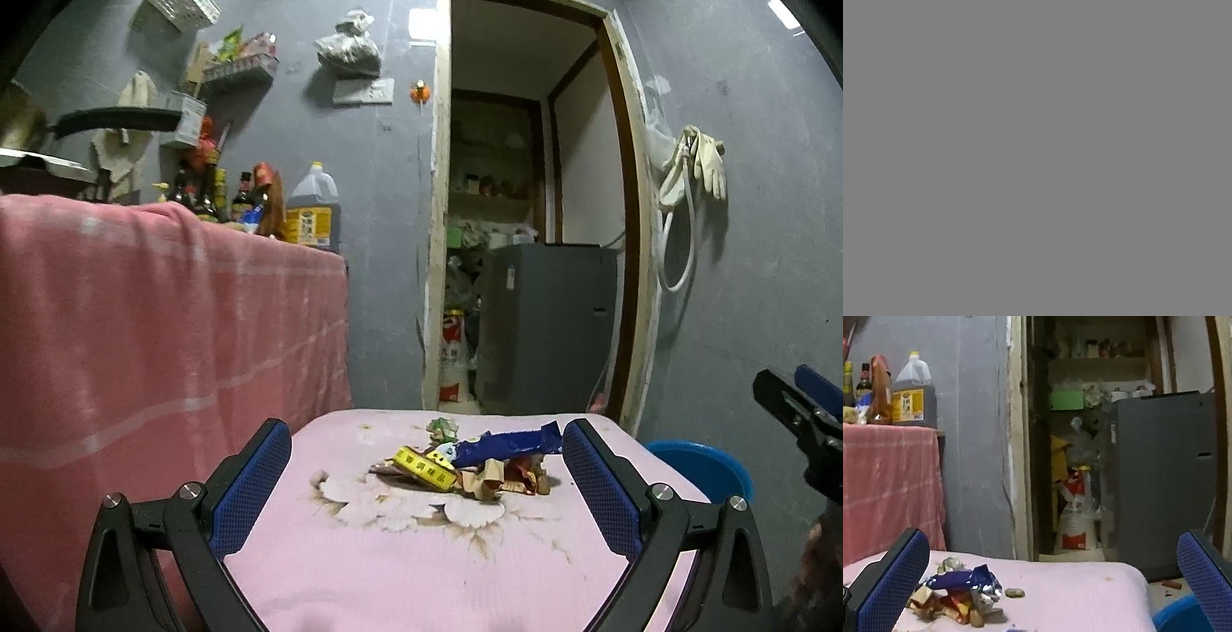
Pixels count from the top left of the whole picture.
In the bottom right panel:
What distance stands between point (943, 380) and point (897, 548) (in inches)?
34.66

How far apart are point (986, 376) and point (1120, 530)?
0.837m

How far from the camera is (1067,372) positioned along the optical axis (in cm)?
206.5

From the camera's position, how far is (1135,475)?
1196mm

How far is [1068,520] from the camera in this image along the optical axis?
70.58 inches

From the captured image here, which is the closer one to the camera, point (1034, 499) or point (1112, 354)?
point (1034, 499)

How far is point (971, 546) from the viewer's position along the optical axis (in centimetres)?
92.6

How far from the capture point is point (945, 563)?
0.423 m

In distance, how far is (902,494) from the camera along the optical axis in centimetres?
64.2

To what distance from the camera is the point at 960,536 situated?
92.5 centimetres

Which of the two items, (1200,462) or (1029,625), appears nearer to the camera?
(1029,625)

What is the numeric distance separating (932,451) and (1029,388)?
14.50 inches

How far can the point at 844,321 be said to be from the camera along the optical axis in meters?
0.893

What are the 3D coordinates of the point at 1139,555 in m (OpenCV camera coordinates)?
(0.450, 0.375, 1.248)

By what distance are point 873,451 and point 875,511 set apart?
0.402 feet

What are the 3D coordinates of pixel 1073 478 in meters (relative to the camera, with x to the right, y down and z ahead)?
(0.218, 0.027, 1.803)

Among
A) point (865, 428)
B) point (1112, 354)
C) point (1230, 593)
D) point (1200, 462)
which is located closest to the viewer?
point (1230, 593)

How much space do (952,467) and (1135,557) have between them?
2.884ft

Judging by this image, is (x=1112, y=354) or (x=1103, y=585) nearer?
(x=1103, y=585)

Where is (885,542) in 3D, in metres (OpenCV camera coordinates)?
(-0.329, 0.155, 0.572)

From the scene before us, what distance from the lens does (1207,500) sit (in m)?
1.179

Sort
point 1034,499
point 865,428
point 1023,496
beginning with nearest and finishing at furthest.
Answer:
point 865,428 < point 1023,496 < point 1034,499

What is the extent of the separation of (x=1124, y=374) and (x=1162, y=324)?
48.4 cm
